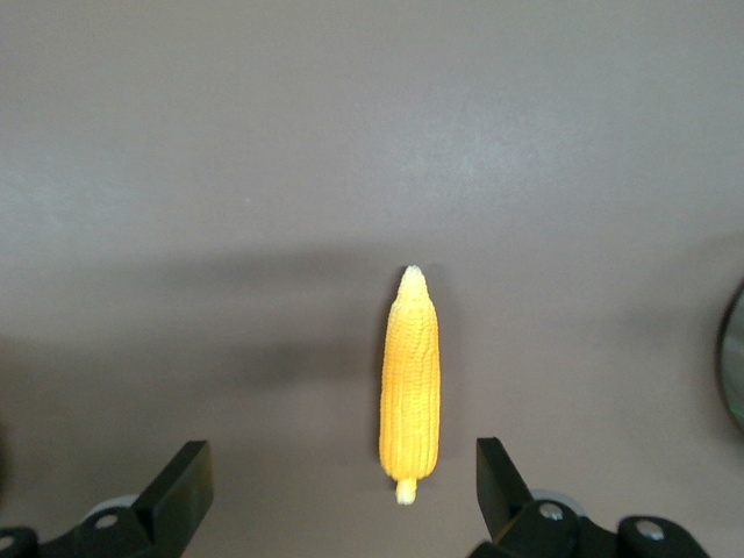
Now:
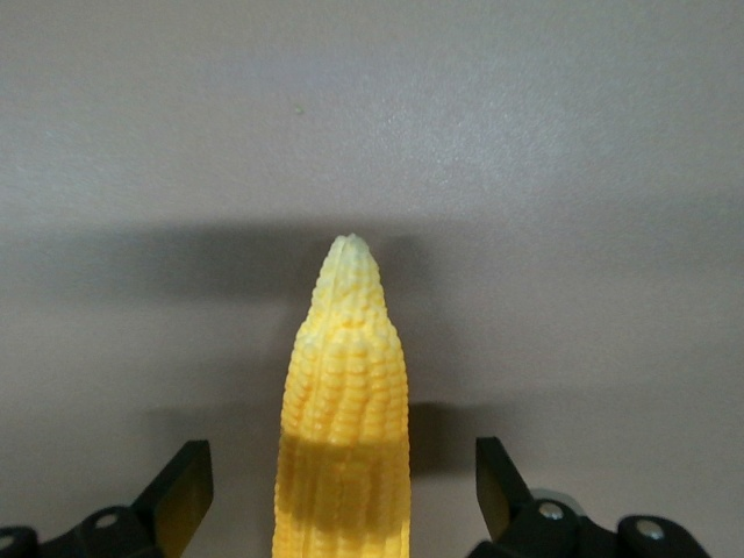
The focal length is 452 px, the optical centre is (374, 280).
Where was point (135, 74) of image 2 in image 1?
[326, 199]
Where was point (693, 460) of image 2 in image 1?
[569, 356]
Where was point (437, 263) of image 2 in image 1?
[451, 271]
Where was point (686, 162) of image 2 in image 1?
[553, 226]
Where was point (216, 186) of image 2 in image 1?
[358, 242]
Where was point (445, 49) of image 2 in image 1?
[451, 185]
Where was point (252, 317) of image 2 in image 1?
[373, 297]
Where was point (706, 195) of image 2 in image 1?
[563, 239]
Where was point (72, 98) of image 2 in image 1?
[300, 209]
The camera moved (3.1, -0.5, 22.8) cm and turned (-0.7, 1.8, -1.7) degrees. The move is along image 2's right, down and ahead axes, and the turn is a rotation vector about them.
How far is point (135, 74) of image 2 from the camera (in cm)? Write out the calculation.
Match in image 1: (326, 199)
Lens distortion: small
Corrected for the turn = (326, 199) rotated by (0.7, -1.8, 1.7) degrees = (314, 191)
Shift in x = 314 − 135 = 179 px
Pixels from centre = 314 − 374 = -60 px
Depth = (focal length × move right − pixels from centre × move ahead) ÷ shift = (452 × 3.1 − (-60) × 22.8) ÷ 179 = (1401.2 − (-1368)) ÷ 179 = 2769.2 ÷ 179 = 15.5 cm
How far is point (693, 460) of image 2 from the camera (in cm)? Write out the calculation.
Match in image 1: (569, 356)
Lens distortion: small
Corrected for the turn = (569, 356) rotated by (0.7, -1.8, 1.7) degrees = (550, 355)
Shift in x = 550 − 693 = -143 px
Pixels from centre = 550 − 374 = 176 px
Depth = (focal length × move right − pixels from centre × move ahead) ÷ shift = (452 × 3.1 − 176 × 22.8) ÷ (-143) = (1401.2 − 4012.8) ÷ (-143) = -2611.6 ÷ (-143) = 18.3 cm
